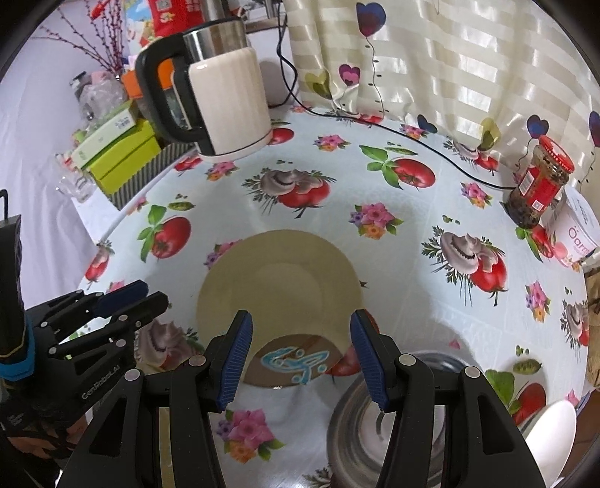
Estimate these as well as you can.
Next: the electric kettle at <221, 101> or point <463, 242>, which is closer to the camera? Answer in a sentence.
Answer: Comparing the electric kettle at <221, 101> and point <463, 242>, the smaller distance from the camera belongs to point <463, 242>.
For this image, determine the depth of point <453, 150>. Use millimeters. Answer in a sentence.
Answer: In camera coordinates, point <453, 150> has a depth of 314 millimeters.
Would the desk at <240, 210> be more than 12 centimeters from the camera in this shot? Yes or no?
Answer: Yes.
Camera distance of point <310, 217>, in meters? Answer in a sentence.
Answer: Point <310, 217> lies at roughly 0.261 meters from the camera.
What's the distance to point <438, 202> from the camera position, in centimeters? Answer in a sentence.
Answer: Point <438, 202> sits 25.5 centimeters from the camera.
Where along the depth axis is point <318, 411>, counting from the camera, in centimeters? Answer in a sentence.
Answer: The camera sees point <318, 411> at a depth of 15.7 centimeters.
